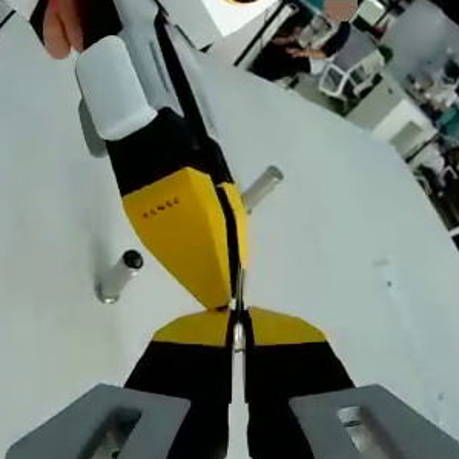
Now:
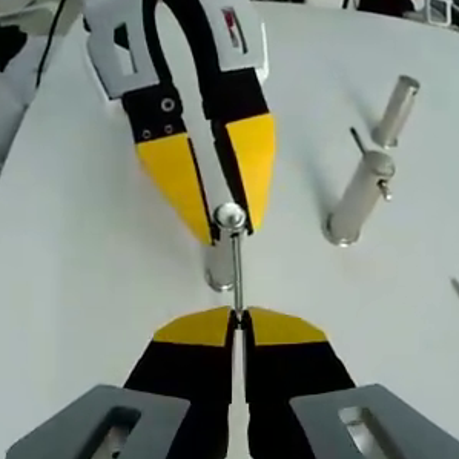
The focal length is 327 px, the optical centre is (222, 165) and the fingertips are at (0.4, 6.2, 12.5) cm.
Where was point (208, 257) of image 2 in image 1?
[103, 273]
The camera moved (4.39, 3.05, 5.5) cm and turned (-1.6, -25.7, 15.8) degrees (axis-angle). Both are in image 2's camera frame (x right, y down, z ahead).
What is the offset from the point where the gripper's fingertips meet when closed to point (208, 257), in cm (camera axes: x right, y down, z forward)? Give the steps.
Match in image 1: (103, 273)
Lens distortion: too large to triangulate
Depth ≈ 17.9 cm
Right of the camera ≈ -0.8 cm
Down from the camera ≈ 5.2 cm
From the fingertips = (right, down, depth) - fingertips = (-0.8, 5.2, 17.9) - (0.4, 6.2, 12.5) = (-1.2, -1.0, 5.4) cm
Between the fingers? no
